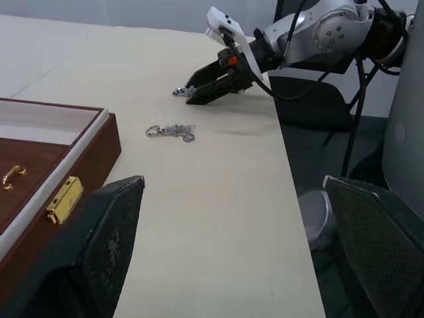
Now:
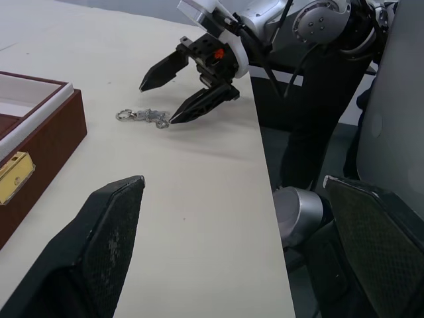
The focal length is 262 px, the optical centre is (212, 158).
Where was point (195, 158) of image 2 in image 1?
[222, 168]
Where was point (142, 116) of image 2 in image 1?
[170, 132]
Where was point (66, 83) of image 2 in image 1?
[103, 109]
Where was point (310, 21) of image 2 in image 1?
[328, 31]
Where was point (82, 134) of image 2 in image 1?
[117, 152]
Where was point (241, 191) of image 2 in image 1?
[267, 198]
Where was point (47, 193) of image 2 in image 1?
hidden
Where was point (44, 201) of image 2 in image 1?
hidden
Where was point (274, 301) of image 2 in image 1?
[303, 303]
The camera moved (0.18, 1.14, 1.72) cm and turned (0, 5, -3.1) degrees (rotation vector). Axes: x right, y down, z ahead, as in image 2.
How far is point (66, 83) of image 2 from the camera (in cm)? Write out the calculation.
In image 1: (103, 109)
Lens distortion: small
Without the rotation = (103, 109) rotated by (0, -5, 3.1) degrees = (78, 100)
Shift in y = 100 − 83 = 17 px
Pixels from centre = 100 − 158 = -58 px
Depth = (focal length × move down − pixels from centre × move ahead) ÷ shift = (262 × 1.14 − (-58) × 1.72) ÷ 17 = (298.68 − (-99.76)) ÷ 17 = 398.44 ÷ 17 = 23.4 cm
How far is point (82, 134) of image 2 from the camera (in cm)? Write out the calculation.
In image 1: (117, 152)
Lens distortion: small
Without the rotation = (117, 152) rotated by (0, -5, 3.1) degrees = (91, 146)
Shift in y = 146 − 134 = 12 px
Pixels from centre = 146 − 158 = -12 px
Depth = (focal length × move down − pixels from centre × move ahead) ÷ shift = (262 × 1.14 − (-12) × 1.72) ÷ 12 = (298.68 − (-20.64)) ÷ 12 = 319.32 ÷ 12 = 26.6 cm
